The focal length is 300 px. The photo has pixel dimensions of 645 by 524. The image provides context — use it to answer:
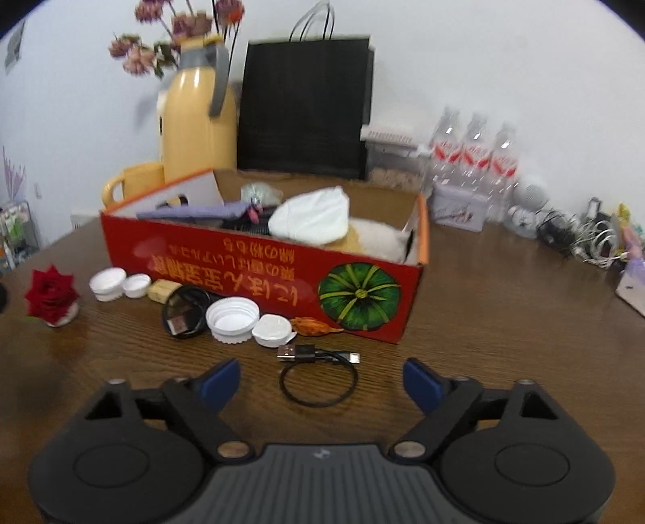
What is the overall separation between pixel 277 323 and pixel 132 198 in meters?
0.248

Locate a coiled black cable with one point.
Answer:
(319, 377)

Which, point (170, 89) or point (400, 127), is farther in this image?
point (400, 127)

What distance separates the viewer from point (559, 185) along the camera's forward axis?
19.53 inches

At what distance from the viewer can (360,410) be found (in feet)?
0.571

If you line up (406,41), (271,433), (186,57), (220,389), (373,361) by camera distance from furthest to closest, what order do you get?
(406,41)
(186,57)
(373,361)
(271,433)
(220,389)

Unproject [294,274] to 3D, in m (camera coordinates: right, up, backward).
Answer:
(-0.021, 0.012, -0.216)

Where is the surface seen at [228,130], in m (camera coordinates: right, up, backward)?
(-0.163, 0.273, -0.442)

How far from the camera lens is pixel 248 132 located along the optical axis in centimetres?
52.9

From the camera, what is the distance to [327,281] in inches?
8.31

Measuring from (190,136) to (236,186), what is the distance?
122mm

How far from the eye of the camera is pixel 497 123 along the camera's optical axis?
1.578ft

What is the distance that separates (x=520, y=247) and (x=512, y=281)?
0.583 ft

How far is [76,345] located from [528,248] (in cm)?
65.7

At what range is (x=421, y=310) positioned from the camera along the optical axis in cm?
26.9

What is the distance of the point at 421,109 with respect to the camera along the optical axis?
0.519 m

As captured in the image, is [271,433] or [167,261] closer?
[271,433]

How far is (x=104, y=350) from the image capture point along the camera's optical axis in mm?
189
